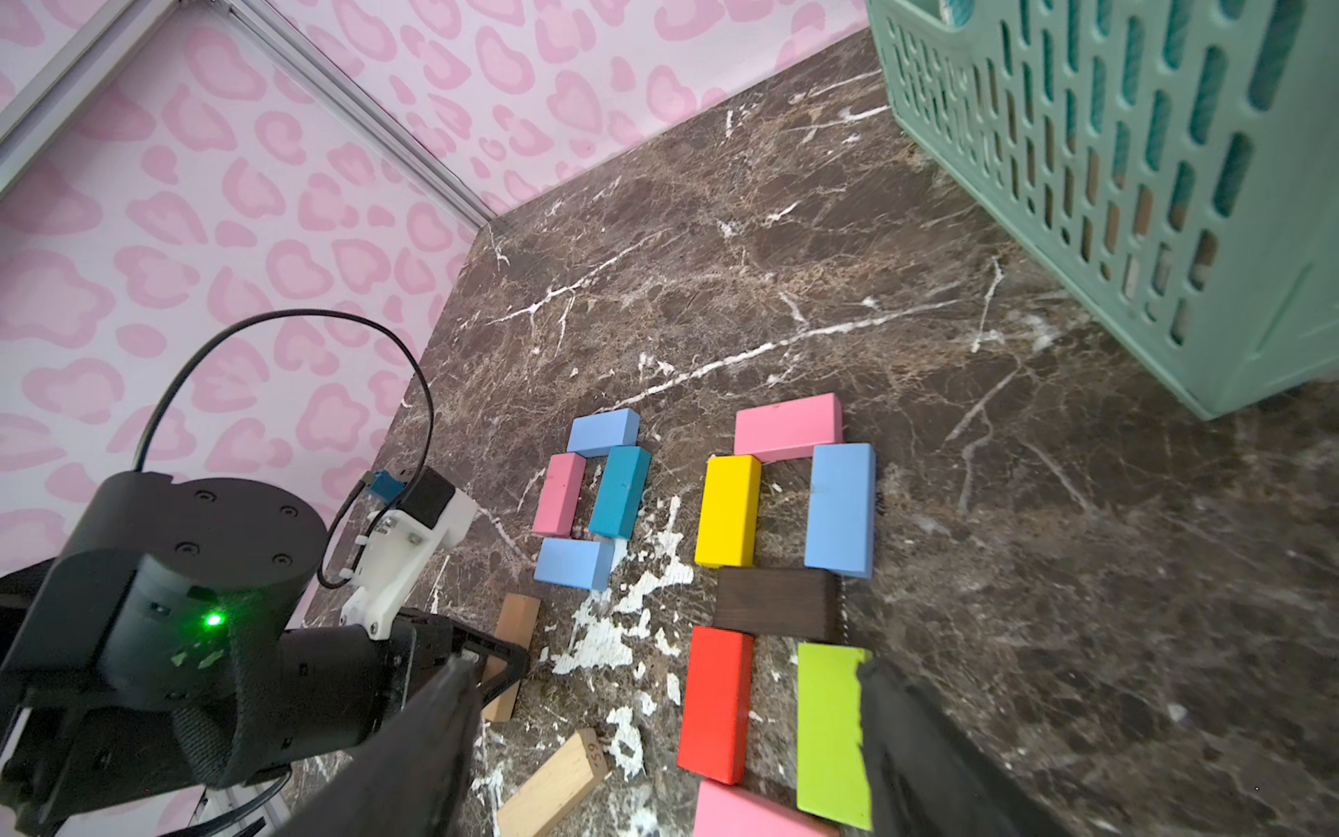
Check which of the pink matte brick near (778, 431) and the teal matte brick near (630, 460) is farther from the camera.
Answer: The teal matte brick is more distant.
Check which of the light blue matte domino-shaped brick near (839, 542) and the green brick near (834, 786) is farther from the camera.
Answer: The light blue matte domino-shaped brick is more distant.
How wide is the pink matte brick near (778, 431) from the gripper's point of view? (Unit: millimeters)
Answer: My estimate is 31 mm.
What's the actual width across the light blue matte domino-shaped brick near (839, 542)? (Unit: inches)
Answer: 1.2 in, roughly.
